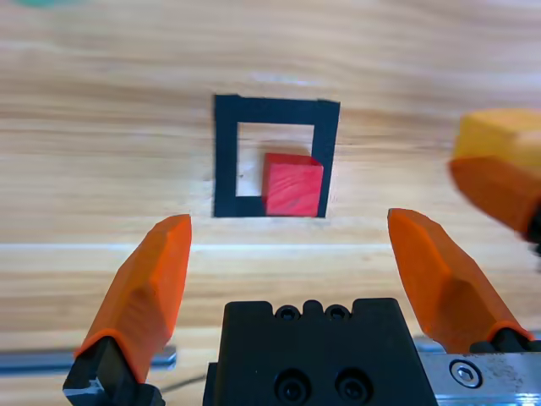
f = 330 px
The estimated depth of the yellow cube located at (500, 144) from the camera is 17.9 centimeters.
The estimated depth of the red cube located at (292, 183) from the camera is 24.7 centimeters.
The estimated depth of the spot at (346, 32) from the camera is 25.2 centimeters.
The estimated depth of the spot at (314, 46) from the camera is 25.4 centimeters.
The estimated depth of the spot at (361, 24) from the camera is 25.2 centimeters.
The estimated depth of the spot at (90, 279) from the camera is 29.9 centimeters.
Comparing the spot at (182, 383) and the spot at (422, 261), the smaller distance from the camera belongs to the spot at (422, 261).
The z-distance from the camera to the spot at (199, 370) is 34.9 centimeters.
